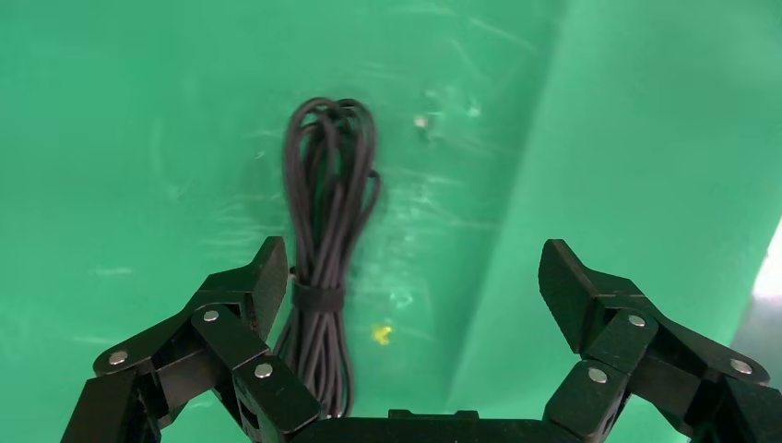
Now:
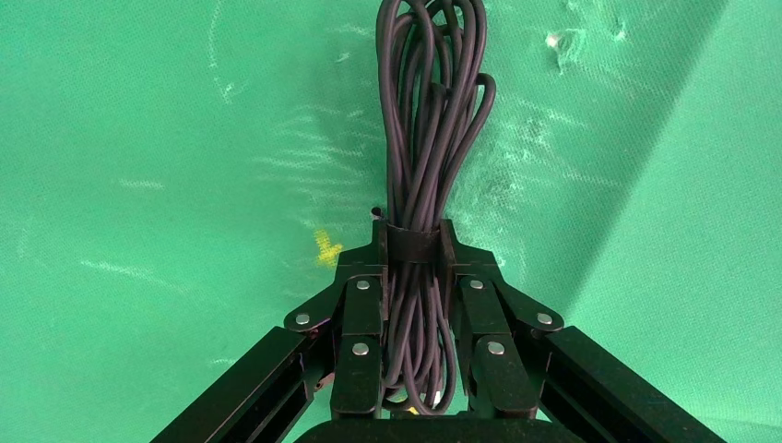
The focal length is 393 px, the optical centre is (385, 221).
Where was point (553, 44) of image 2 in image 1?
[422, 124]
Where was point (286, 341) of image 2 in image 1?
on the gripper
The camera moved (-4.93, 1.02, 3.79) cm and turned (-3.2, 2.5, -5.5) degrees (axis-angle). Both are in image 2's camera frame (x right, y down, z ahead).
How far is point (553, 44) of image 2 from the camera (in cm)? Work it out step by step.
Match in image 1: (422, 124)
Lens distortion: small
With the camera's turn undone = (422, 124) rotated by (3.2, -2.5, 5.5) degrees = (415, 104)
Shift in x = 415 − 553 = -138 px
Pixels from centre = 415 − 385 = 30 px
Depth = (focal length × move right − pixels from centre × move ahead) ÷ shift = (393 × (-4.93) − 30 × 3.79) ÷ (-138) = (-1937.49 − 113.7) ÷ (-138) = -2051.19 ÷ (-138) = 14.9 cm
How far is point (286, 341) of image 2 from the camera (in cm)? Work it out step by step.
Match in image 1: it moves with the camera, so can't triangulate
Depth ≈ 9.7 cm
